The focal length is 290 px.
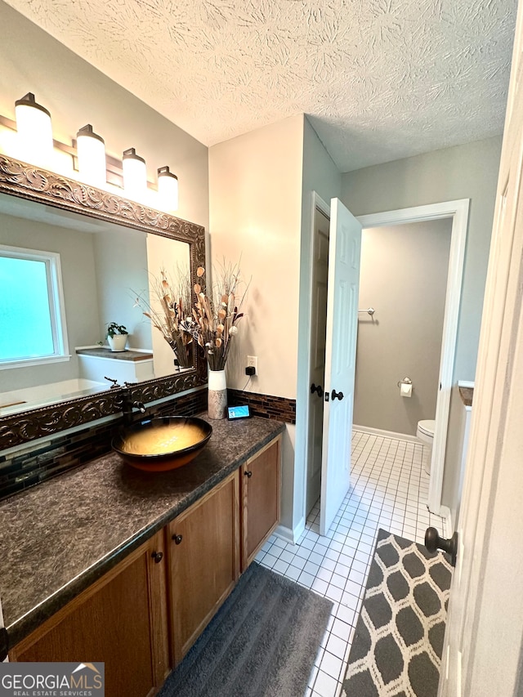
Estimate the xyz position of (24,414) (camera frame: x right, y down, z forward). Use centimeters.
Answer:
(-88, 25, 109)

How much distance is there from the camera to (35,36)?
1065 mm

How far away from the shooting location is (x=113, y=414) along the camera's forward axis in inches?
55.0

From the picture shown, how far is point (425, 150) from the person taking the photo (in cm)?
193

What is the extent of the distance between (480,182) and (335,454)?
1.98 metres

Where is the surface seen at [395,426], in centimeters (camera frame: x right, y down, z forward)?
(151, 87, 328)

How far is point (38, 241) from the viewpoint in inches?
45.5

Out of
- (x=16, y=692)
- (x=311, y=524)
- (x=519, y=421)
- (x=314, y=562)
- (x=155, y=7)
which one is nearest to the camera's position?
(x=519, y=421)

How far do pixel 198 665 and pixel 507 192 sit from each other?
6.22 ft

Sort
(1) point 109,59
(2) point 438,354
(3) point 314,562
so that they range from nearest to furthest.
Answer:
(1) point 109,59
(3) point 314,562
(2) point 438,354

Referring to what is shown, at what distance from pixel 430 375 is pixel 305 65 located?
2.82 meters

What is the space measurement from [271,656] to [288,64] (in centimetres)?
253

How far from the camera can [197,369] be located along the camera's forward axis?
6.10 feet

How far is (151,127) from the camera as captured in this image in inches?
59.1

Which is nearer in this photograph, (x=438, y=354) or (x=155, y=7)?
(x=155, y=7)

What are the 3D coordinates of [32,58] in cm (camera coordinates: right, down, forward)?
(-84, -106, 107)

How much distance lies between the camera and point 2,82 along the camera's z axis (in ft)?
3.25

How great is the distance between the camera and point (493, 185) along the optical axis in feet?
5.96

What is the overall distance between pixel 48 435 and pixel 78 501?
30 cm

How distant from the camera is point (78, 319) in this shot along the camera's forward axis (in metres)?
1.31

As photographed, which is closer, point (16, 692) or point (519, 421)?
point (519, 421)

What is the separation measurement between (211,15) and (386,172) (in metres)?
1.51

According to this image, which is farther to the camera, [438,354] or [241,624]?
[438,354]
